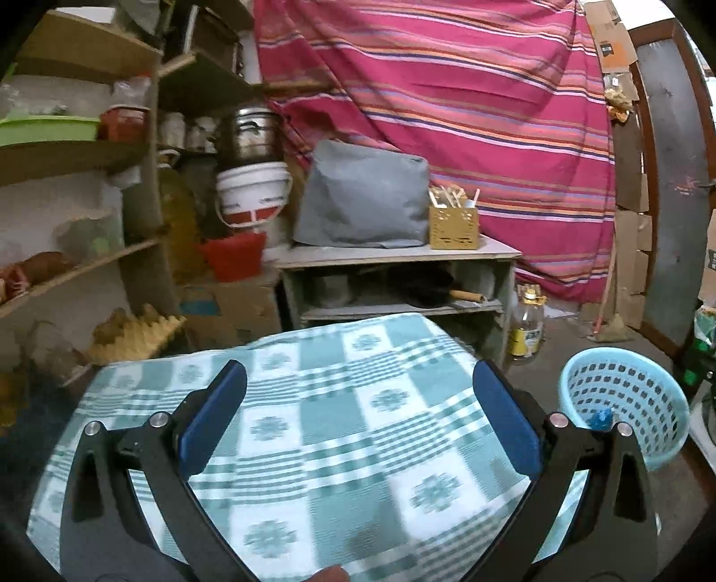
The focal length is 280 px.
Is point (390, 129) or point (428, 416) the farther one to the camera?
point (390, 129)

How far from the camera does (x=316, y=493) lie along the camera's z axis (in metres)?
0.212

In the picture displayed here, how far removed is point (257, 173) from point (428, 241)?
65.0 cm

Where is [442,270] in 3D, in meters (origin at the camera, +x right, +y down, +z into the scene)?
(0.323, -0.057, 1.027)

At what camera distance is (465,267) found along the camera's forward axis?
0.941 meters

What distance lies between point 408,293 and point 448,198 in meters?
0.350

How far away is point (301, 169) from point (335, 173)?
14.23 inches

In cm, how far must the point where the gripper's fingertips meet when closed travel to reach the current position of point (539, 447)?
9.2

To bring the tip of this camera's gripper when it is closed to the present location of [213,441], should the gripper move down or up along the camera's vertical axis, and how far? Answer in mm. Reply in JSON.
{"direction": "down", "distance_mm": 17}

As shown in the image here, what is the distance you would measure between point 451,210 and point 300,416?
2.343 ft

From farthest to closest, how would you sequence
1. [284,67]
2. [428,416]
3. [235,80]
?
[284,67] → [235,80] → [428,416]

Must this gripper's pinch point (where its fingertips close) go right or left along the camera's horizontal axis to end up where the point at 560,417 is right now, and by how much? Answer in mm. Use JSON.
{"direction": "right", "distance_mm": 62}

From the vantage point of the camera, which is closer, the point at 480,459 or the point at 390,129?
the point at 480,459

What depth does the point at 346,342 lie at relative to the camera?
0.486 meters

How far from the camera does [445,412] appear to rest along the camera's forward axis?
303mm

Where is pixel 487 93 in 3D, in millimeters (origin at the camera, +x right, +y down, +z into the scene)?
(574, -853, 911)

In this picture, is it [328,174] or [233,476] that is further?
[328,174]

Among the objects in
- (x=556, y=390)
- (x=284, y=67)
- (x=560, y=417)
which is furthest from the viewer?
(x=284, y=67)

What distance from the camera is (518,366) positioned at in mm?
1057

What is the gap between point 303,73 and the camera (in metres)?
0.963

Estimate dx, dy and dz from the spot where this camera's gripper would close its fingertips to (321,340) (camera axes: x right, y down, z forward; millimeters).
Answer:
(-65, 65, 360)

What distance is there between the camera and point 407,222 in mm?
854

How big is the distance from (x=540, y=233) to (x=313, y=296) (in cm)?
106.9

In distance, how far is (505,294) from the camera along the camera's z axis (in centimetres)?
84.0

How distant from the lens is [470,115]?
0.969 meters

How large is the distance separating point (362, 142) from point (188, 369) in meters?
1.002

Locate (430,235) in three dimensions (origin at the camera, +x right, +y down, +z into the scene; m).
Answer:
(0.224, -0.155, 0.830)
